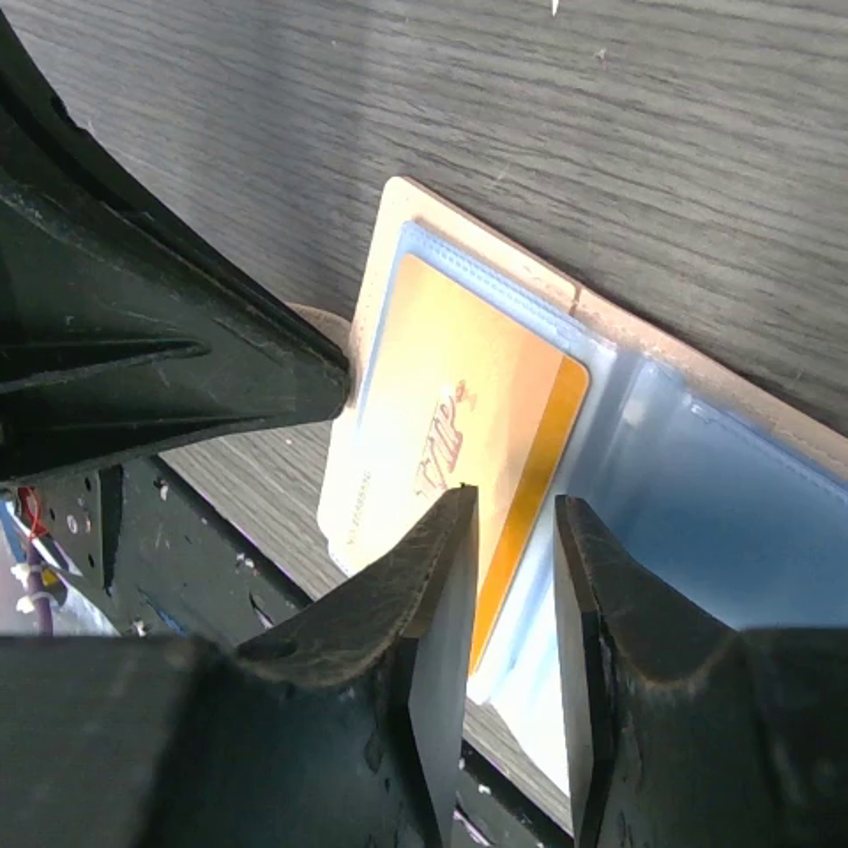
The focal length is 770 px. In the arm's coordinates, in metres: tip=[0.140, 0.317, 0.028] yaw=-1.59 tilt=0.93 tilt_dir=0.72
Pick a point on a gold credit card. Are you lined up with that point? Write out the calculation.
Gold credit card: pixel (474, 396)
Spot straight below the gripper: (541, 500)
Offset right in the picture ≈ -0.019 m
Offset up in the picture ≈ 0.019 m
Picture right, in the arm's axes = (cos(yaw), sin(yaw)) = (cos(-1.59), sin(-1.59)) = (-0.019, -1.000)
Picture up, in the arm's axes = (-sin(yaw), cos(yaw)) = (1.000, -0.019)
Move = offset right × picture right + offset up × picture up = -0.019 × (-0.019, -1.000) + 0.019 × (1.000, -0.019) = (0.019, 0.019) m
Goal = tip + move = (0.140, 0.317) + (0.019, 0.019) = (0.159, 0.336) m
Length of the move = √(0.019² + 0.019²) = 0.027 m
Lined up (within 0.02 m)? 0.027 ≥ 0.02, so no
